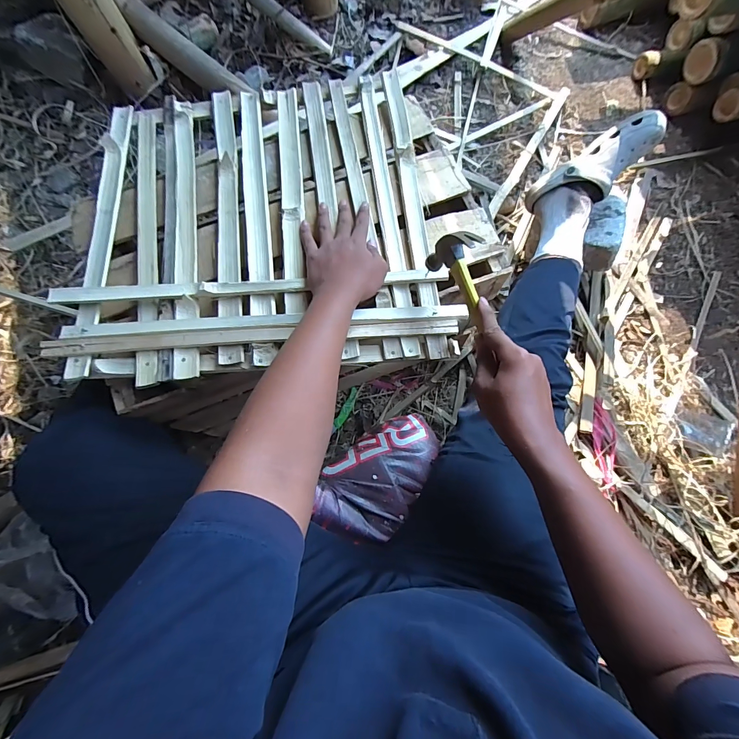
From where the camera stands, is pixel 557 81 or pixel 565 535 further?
pixel 557 81

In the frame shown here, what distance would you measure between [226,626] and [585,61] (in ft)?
5.100

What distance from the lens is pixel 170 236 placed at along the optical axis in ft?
1.763

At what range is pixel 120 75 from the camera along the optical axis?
0.900m

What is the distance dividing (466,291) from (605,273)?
67.3cm

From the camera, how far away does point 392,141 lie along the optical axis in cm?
58.2

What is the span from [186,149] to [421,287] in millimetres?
443

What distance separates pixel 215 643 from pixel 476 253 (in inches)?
20.54

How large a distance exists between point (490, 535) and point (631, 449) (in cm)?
55.1

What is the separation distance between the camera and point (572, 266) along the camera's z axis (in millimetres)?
696

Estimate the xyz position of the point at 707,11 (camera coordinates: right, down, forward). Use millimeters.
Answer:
(738, -782, 775)

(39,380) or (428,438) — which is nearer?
(428,438)

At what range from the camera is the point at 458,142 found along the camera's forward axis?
0.973 m

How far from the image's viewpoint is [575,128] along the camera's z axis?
1006mm

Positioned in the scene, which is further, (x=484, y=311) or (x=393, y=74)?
(x=393, y=74)

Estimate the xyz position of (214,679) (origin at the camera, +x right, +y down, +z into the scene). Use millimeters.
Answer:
(-79, 159, 186)

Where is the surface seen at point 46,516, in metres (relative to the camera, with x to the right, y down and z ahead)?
(-0.364, 0.166, 0.416)

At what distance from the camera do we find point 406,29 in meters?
1.030

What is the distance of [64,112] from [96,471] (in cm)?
102.4

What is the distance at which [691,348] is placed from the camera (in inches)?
34.06

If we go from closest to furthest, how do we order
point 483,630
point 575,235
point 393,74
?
point 483,630
point 393,74
point 575,235

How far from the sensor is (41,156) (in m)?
0.931

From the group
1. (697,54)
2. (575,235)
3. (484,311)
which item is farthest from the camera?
(697,54)
